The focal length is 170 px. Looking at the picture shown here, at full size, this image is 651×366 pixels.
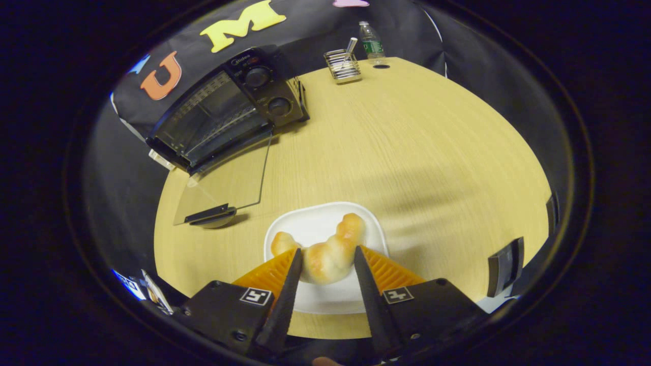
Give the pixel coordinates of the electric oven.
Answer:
[229,117]

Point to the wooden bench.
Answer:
(416, 152)

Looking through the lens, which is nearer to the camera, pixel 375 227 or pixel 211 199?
pixel 375 227

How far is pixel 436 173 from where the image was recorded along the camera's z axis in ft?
0.53

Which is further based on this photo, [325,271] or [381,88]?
[381,88]

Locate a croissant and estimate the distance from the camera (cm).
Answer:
[328, 254], 13.2 cm

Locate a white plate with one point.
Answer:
(373, 231)

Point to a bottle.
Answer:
(371, 43)

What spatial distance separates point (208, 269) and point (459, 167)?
43.5 centimetres

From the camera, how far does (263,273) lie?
3.79 inches

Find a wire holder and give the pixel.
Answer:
(343, 66)

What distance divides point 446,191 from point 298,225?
17.8 centimetres

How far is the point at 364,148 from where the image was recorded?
0.21 metres

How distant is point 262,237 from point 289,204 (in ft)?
0.21

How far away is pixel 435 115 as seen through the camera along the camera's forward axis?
0.656ft

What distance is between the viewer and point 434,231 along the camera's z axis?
0.441ft

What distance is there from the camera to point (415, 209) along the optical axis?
15.3 centimetres

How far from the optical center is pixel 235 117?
24.8 centimetres

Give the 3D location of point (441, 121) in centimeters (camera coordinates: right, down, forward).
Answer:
(18.4, -11.8, 19.0)

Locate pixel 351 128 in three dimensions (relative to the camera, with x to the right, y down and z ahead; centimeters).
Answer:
(3.9, -10.4, 24.1)

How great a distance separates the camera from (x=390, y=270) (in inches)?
3.80

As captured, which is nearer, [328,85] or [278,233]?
[278,233]

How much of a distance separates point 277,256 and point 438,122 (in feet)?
0.96
